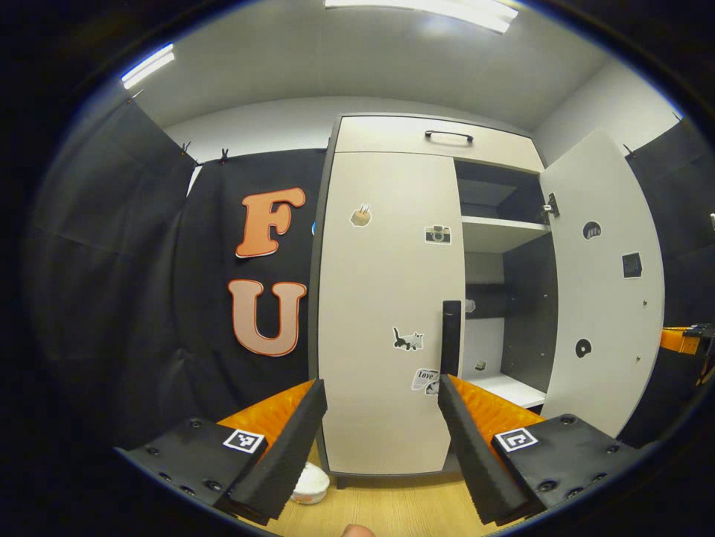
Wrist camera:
* **spatial distance the cabinet at pixel (440,142) to the shelves at pixel (500,228):** 26 cm
* **spatial distance the surface at (303,305) to the surface at (547,261):** 80 cm
* **spatial distance the surface at (506,294) to the surface at (428,208):** 46 cm
* **spatial distance the surface at (488,242) to the surface at (524,304):** 23 cm
* **larger camera distance the cabinet at pixel (440,142) or the surface at (506,294):** The surface at (506,294)
* **greater camera distance (the surface at (428,208), the surface at (303,305)):** The surface at (303,305)
* **the surface at (334,286) distance from lens:** 41 cm
* **the shelves at pixel (500,228) camera depth:** 46 cm
